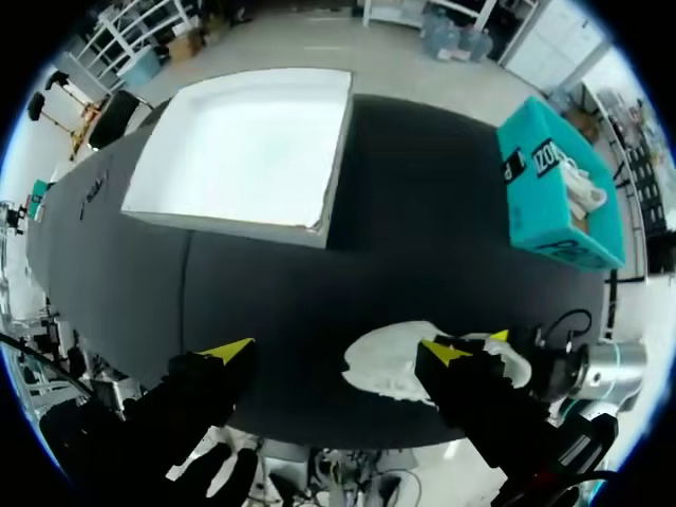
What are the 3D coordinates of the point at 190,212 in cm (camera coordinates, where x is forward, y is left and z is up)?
(34.4, 27.8, 8.8)

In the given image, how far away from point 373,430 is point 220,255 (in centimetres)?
40.7

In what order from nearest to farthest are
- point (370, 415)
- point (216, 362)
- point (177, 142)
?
point (216, 362) < point (370, 415) < point (177, 142)

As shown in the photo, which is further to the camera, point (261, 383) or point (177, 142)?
point (177, 142)

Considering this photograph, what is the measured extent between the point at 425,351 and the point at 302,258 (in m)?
0.264

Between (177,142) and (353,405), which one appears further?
(177,142)

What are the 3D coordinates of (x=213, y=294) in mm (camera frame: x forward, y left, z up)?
(332, 212, -58)

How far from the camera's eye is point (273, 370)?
0.320m

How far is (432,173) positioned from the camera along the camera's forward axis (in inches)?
13.82

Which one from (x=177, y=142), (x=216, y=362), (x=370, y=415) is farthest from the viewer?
(x=177, y=142)

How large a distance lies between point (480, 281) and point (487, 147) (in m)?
0.293

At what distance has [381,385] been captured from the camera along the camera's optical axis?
0.254 m

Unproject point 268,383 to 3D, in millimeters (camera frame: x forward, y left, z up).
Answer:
(317, 117, -206)

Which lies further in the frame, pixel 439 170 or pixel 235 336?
pixel 439 170

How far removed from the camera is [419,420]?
1.011 feet

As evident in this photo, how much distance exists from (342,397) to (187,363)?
316 millimetres

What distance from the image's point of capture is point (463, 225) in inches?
13.44

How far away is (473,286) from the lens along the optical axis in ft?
1.086

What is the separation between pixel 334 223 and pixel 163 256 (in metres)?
0.343

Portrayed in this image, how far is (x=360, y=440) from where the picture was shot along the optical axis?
30.6cm

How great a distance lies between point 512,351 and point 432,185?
1.027 feet

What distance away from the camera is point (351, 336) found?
32.5cm

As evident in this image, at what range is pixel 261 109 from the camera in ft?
1.199
